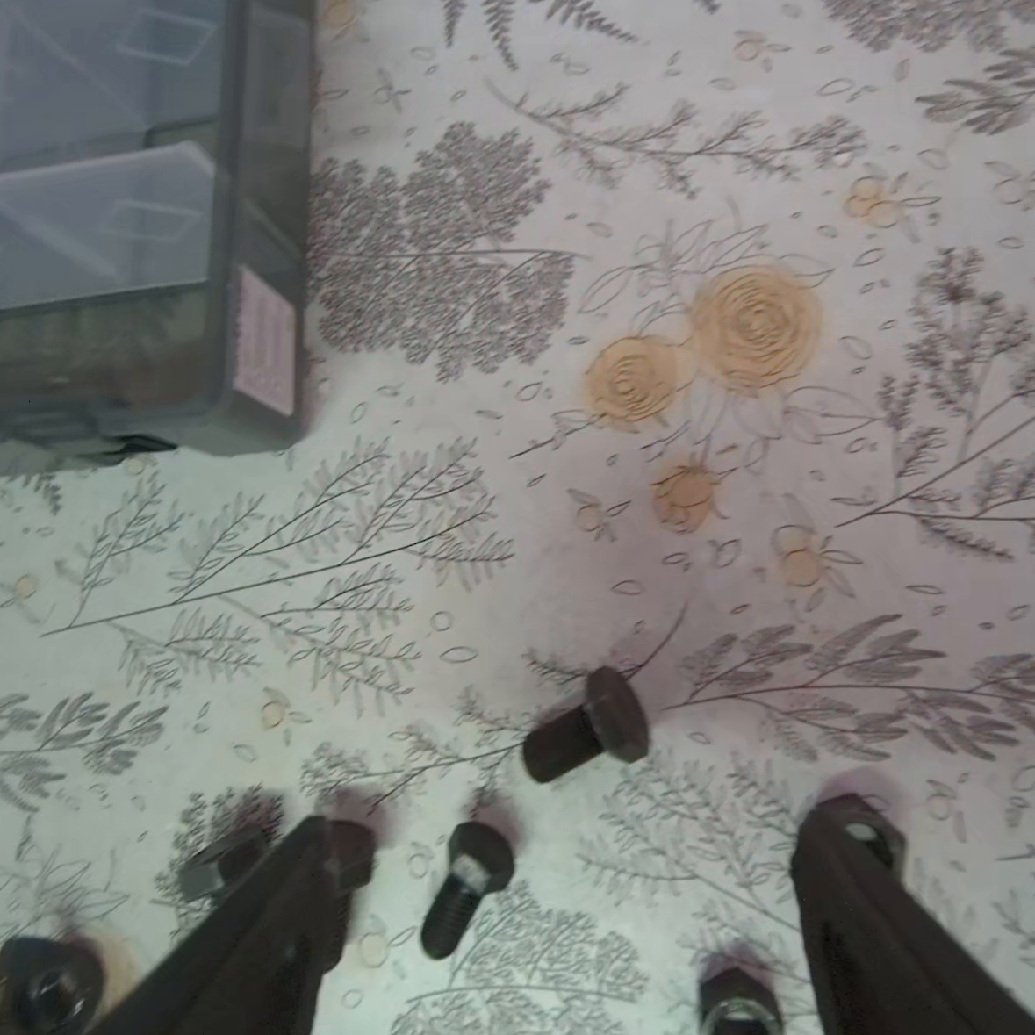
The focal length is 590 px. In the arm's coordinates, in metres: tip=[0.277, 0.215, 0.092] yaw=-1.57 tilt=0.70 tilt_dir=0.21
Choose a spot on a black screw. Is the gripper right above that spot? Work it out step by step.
Black screw: at (480, 853)
Going straight down, the gripper lands at: (608, 757)
Gap right in the image: about -0.034 m
Gap up in the image: about -0.022 m
Image right, in the arm's axes = (cos(yaw), sin(yaw)) = (cos(-1.57), sin(-1.57)) = (0.001, -1.000)
Image up, in the arm's axes = (-sin(yaw), cos(yaw)) = (1.000, 0.001)
Move = gap right * image right + gap up * image up = -0.034 * (0.001, -1.000) + (-0.022) * (1.000, 0.001) = (-0.022, 0.034) m
Target = tip + move = (0.277, 0.215) + (-0.022, 0.034) = (0.255, 0.249) m
Distance to move = sqrt((-0.022)^2 + 0.034^2) = 0.040 m
Lined up (within 0.02 m)? 0.040 >= 0.02, so no
